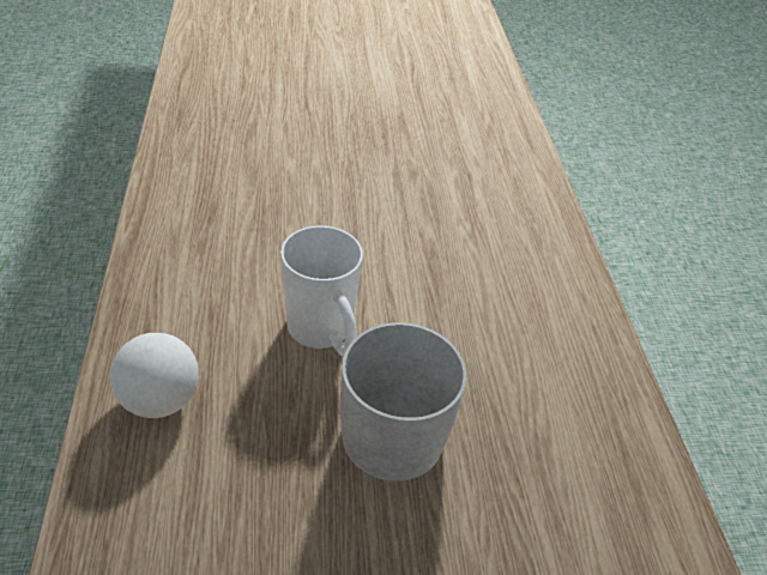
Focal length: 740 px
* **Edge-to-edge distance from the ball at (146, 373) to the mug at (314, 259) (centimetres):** 9.7
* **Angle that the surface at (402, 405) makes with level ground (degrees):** 0
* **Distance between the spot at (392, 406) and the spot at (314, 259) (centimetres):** 15.9
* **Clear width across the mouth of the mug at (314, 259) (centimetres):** 6.9
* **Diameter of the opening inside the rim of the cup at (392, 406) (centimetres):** 9.2
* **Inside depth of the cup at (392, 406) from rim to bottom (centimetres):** 8.9
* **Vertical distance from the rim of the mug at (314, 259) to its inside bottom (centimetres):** 9.0
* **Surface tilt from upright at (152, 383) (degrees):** 39
